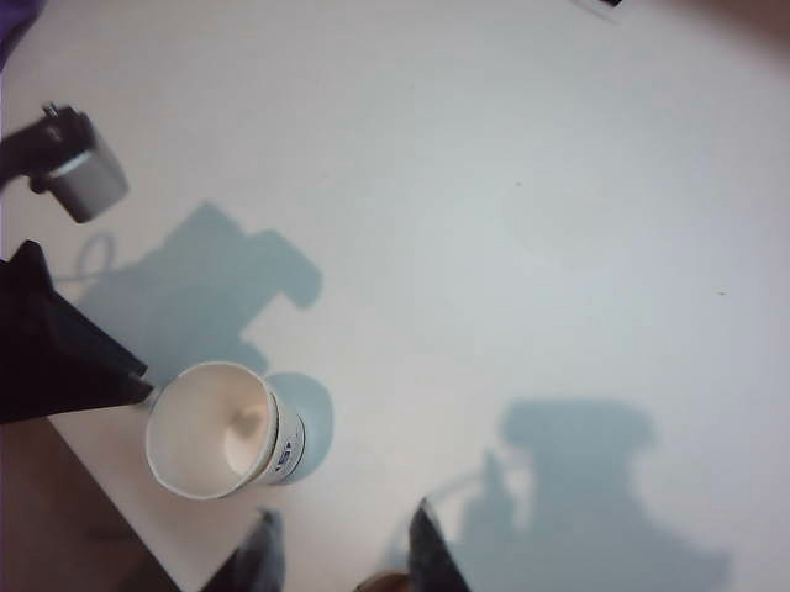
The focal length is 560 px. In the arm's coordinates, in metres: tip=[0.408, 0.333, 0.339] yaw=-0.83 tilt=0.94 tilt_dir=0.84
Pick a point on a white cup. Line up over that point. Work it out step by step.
White cup: pixel (220, 434)
Where the gripper would land: (451, 522)
Error right in the image ≈ -0.165 m
Error up in the image ≈ 0.054 m
Image right, in the arm's axes = (cos(yaw), sin(yaw)) = (cos(-0.83), sin(-0.83)) = (0.675, -0.738)
Image up, in the arm's axes = (-sin(yaw), cos(yaw)) = (0.738, 0.675)
Move = error right × image right + error up × image up = -0.165 × (0.675, -0.738) + 0.054 × (0.738, 0.675) = (-0.072, 0.158) m
New position = tip + move = (0.408, 0.333) + (-0.072, 0.158) = (0.336, 0.491) m
Distance to move = √((-0.072)² + 0.158²) = 0.174 m
Lined up already (within 0.02 m)? 0.174 ≥ 0.02, so no
